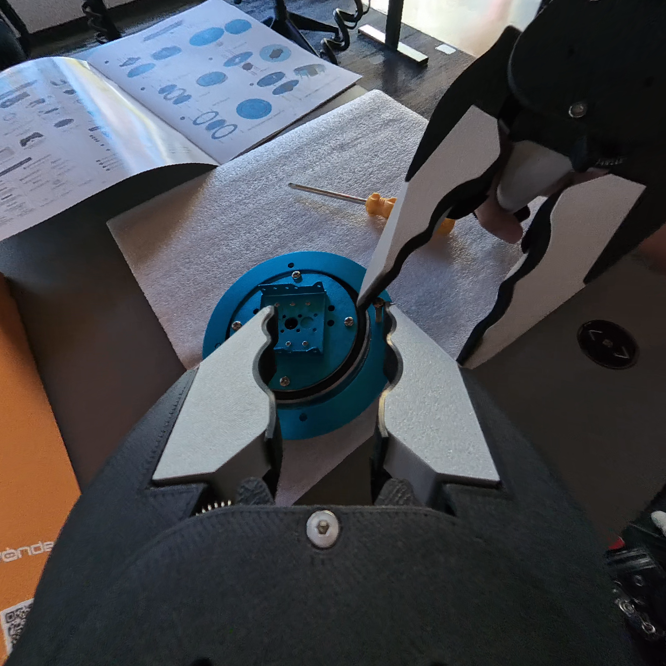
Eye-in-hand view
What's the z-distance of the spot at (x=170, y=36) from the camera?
37.4 cm

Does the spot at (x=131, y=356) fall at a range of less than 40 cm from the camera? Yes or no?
yes

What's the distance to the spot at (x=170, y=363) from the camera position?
19.1 cm

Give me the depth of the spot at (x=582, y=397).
17.1 cm

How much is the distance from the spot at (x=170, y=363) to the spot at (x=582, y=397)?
26.2 cm

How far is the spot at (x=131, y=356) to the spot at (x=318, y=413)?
14.2 cm

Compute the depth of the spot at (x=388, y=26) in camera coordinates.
164.4 cm

